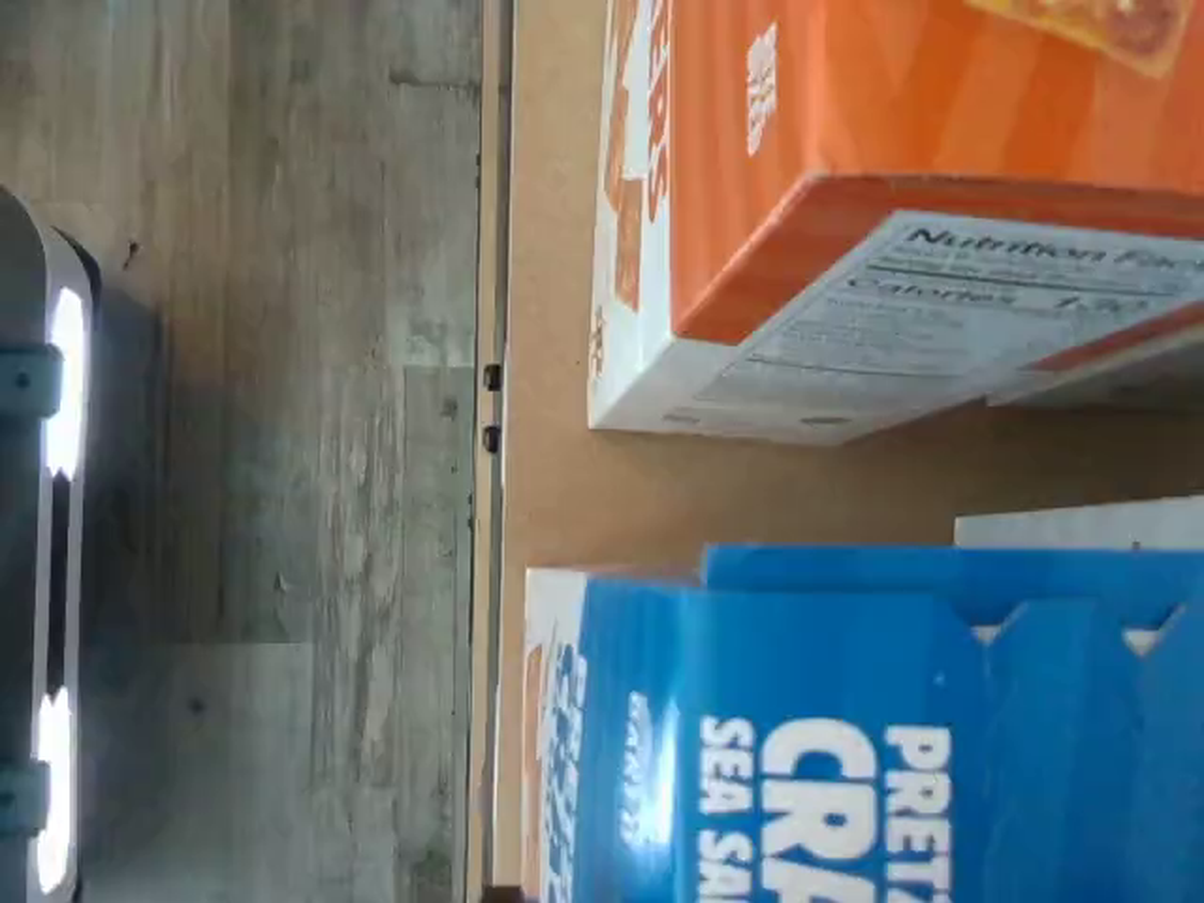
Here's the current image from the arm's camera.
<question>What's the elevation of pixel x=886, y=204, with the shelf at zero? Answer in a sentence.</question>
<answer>Its height is 8.0 in.</answer>
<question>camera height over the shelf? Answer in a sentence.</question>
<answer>The camera is at 12.5 in.</answer>
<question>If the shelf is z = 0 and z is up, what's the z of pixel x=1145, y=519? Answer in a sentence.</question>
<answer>Its height is 3.5 in.</answer>
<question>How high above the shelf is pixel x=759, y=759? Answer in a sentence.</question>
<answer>It's 8.4 in up.</answer>
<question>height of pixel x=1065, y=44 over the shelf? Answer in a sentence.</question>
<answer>It's 8.3 in up.</answer>
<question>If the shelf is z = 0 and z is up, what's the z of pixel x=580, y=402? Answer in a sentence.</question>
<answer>Its height is 0.0 in.</answer>
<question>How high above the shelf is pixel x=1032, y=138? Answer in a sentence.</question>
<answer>It's 8.3 in up.</answer>
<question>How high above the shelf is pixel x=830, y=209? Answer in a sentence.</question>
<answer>Its height is 7.8 in.</answer>
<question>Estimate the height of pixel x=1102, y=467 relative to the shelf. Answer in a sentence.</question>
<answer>It's 0.0 in up.</answer>
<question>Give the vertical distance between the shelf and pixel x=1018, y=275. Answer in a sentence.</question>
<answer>It's 7.2 in up.</answer>
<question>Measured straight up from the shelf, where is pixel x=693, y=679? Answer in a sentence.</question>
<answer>It's 8.3 in up.</answer>
